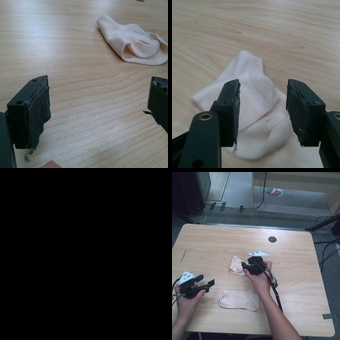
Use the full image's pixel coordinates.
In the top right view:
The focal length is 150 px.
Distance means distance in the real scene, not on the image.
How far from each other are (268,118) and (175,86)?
131 millimetres

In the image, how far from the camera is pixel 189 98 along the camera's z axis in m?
0.18

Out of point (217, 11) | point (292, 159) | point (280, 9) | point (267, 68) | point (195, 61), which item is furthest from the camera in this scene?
point (217, 11)

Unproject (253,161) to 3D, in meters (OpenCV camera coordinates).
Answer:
(-0.002, 0.069, 0.135)

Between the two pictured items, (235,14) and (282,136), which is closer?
(282,136)

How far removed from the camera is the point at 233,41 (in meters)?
0.23

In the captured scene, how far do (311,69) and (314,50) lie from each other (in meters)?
0.03

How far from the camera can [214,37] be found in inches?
9.38

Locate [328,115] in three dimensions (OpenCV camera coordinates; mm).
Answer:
(33, 15, 70)

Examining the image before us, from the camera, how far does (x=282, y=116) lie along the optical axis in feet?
0.46

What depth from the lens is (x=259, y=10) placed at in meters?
0.26

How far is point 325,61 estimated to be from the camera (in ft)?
0.60

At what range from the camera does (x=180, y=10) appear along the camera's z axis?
0.30 meters

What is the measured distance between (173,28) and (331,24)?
10.35 inches

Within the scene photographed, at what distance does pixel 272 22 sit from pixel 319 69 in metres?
0.11

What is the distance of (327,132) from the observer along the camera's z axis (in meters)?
0.07

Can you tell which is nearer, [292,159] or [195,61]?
[292,159]

